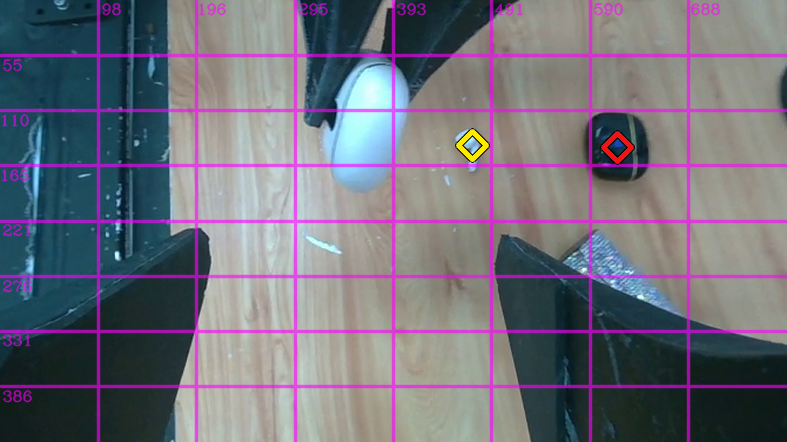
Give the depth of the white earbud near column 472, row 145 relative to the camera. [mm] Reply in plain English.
It's roughly 386 mm from the lens.

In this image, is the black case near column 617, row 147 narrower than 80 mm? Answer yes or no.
yes

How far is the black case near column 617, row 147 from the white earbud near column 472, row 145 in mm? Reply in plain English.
The distance is about 105 mm.

